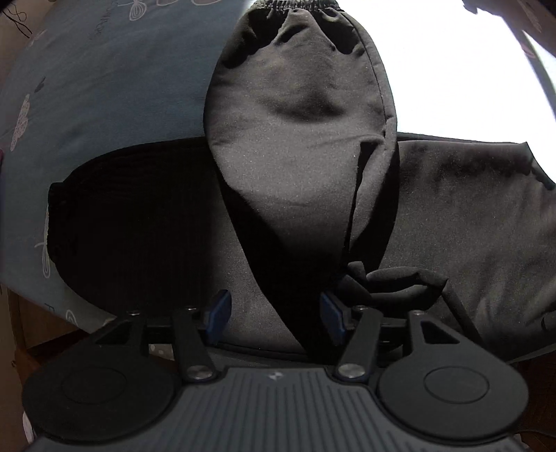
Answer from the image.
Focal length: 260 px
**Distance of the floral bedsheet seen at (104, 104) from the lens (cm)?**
~23.4 cm.

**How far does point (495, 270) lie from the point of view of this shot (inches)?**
~7.5 in.

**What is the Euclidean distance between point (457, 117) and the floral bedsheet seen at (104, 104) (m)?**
~0.403 m.

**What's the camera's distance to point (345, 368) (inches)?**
~2.4 in.

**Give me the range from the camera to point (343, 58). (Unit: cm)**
~20.4 cm.

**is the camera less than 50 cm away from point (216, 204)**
Yes.

